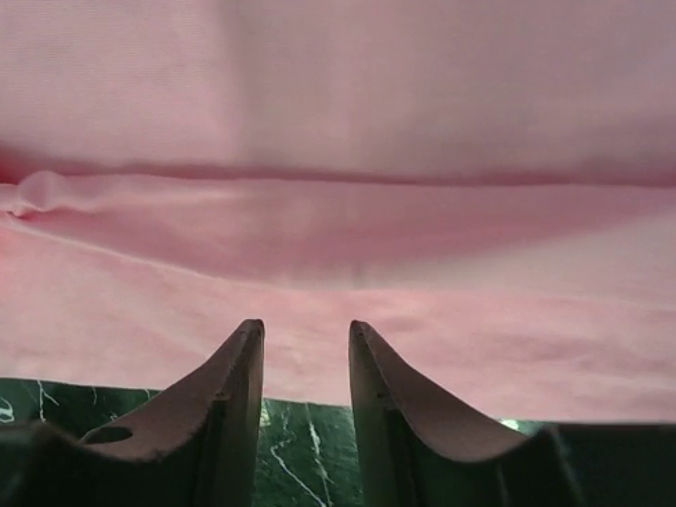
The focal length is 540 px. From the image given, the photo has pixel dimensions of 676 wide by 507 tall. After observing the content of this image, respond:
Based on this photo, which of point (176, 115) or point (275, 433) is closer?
point (176, 115)

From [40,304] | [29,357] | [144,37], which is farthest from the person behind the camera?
[29,357]

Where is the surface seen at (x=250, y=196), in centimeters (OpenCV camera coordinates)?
(-2.9, -1.9, 17.9)

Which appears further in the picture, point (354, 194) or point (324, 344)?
point (324, 344)

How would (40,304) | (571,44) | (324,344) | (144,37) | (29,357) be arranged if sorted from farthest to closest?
(29,357) > (40,304) > (324,344) > (144,37) > (571,44)

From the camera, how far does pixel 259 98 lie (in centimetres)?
15.7

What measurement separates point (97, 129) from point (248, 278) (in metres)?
0.07

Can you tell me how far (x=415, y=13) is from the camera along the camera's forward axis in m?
0.14

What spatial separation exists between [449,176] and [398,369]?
73mm

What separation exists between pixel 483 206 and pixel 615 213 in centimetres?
3.6

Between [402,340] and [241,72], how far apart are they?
0.11 m

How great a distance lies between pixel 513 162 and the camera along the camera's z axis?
5.99 inches

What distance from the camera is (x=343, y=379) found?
21.6 centimetres

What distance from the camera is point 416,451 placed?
65 mm

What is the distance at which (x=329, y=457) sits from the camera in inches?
10.34

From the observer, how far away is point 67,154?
0.18 m

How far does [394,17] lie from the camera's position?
0.14 m

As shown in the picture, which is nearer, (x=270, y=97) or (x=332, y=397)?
(x=270, y=97)

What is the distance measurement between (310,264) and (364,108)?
6.0 cm

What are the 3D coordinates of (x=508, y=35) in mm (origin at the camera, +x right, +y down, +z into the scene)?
(41, -53, 133)

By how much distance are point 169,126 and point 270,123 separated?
3.4 centimetres

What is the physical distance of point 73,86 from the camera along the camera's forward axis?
0.17 meters

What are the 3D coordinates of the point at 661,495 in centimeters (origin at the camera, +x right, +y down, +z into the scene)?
(1.9, 1.4, 3.2)
